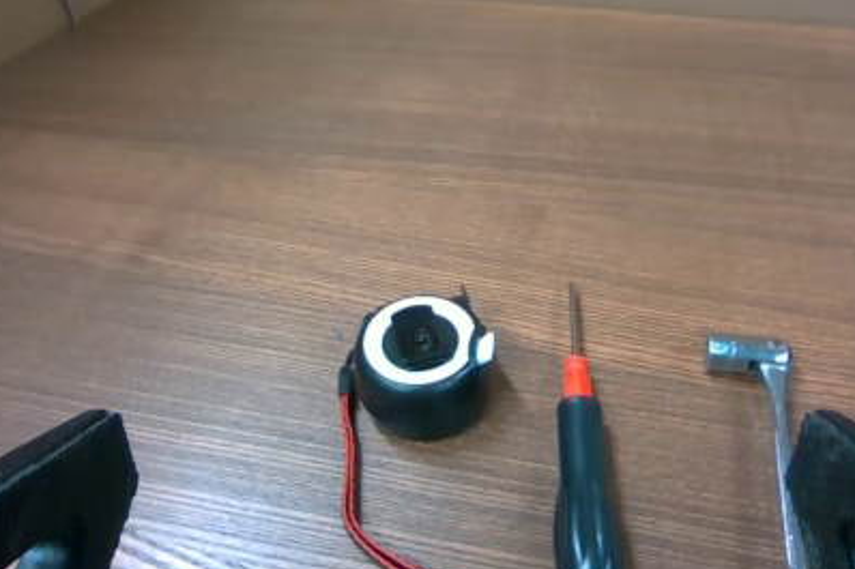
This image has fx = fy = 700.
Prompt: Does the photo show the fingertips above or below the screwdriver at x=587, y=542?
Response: above

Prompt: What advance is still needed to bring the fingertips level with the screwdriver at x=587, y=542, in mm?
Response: 80

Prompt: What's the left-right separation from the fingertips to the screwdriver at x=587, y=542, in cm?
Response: 3.8 right

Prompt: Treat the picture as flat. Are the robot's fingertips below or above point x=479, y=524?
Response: above

